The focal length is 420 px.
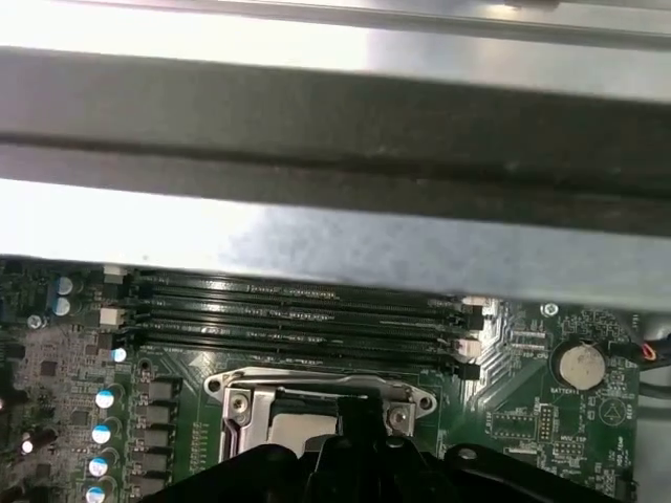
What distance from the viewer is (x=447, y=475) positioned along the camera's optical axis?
4.11 inches

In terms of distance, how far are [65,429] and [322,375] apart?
117mm

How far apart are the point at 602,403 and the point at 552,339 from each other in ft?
0.121

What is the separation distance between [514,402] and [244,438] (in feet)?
0.393

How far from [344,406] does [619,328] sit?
0.436 feet

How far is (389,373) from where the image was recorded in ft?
0.600

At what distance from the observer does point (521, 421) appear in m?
0.184

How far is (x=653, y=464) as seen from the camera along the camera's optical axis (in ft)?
0.649

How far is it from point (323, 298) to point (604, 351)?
5.06 inches

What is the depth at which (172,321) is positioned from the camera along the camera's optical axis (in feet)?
0.599

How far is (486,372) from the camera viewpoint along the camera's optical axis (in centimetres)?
18.5

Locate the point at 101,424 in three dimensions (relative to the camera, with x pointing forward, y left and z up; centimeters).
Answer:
(17.6, 9.9, -7.2)

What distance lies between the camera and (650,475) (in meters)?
0.198

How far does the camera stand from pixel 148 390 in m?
0.183

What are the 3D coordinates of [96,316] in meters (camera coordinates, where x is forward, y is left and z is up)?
(0.184, 0.105, -0.027)

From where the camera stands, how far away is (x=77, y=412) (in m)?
0.182

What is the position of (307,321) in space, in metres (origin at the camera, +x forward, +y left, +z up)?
(0.183, 0.011, -0.029)
